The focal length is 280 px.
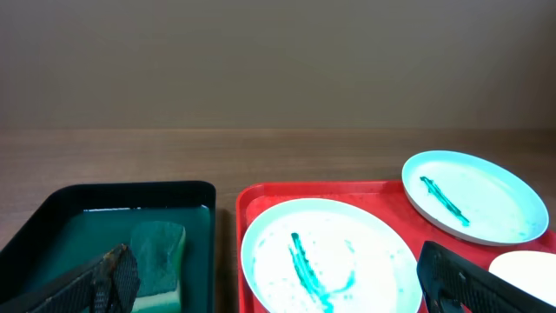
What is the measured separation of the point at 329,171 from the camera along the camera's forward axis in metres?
0.486

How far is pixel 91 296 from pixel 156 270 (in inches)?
7.93

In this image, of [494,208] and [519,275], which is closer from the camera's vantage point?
[519,275]

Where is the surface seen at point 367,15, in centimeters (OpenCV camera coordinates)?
(17.5, -28.1, 55.5)

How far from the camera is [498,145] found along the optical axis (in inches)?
25.89

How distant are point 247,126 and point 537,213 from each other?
0.504m

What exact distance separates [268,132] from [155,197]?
0.304m

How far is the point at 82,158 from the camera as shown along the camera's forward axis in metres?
0.455

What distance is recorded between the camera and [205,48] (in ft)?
1.730

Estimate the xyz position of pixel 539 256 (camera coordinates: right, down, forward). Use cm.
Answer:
(29.9, 11.3, 32.0)

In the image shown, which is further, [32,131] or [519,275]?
[32,131]

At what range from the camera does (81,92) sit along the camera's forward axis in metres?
0.521

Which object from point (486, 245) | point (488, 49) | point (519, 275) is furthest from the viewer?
point (488, 49)

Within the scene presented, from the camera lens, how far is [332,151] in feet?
1.817

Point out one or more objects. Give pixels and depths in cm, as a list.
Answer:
- sponge (158, 252): 27.0 cm

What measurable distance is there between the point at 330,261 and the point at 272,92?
1.267 feet

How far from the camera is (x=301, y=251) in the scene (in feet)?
1.045

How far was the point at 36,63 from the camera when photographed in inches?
19.11
